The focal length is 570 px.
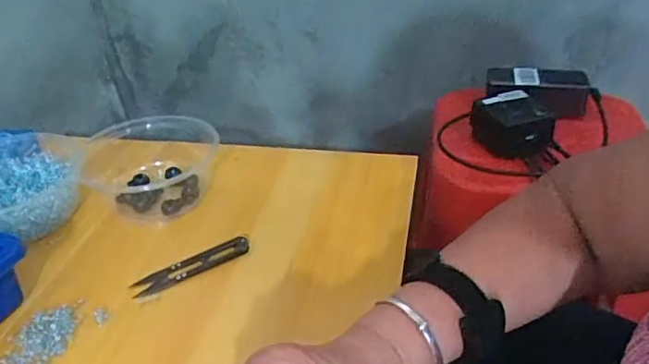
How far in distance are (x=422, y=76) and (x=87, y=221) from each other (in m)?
0.603

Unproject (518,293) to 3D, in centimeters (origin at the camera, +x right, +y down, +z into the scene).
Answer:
(12.4, 7.1, 36.2)

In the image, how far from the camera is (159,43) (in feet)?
3.256

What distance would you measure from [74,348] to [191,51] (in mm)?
685

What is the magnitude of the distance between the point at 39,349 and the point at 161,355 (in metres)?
0.089

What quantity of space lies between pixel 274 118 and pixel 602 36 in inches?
22.16

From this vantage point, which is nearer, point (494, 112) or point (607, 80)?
point (494, 112)

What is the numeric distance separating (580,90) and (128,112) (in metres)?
0.780

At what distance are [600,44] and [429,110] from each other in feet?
0.973

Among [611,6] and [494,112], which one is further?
[611,6]

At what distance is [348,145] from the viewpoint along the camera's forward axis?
1111 millimetres

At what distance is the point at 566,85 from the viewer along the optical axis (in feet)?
2.431

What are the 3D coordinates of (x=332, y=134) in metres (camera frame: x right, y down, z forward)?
(0.015, -0.090, 1.076)

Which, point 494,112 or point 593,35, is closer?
point 494,112

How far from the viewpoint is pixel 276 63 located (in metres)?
0.934

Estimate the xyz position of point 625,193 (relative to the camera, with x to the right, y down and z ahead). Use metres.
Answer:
(0.195, 0.007, 0.366)

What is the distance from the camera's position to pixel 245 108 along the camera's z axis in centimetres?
106.3

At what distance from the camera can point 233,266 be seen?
49.0 centimetres

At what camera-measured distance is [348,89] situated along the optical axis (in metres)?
0.968

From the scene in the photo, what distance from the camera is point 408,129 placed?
3.549 feet

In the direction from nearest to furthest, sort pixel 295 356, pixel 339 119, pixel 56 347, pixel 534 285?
pixel 295 356, pixel 534 285, pixel 56 347, pixel 339 119

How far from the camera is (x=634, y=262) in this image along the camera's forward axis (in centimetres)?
36.8

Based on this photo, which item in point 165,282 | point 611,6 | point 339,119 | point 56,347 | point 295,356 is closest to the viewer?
point 295,356
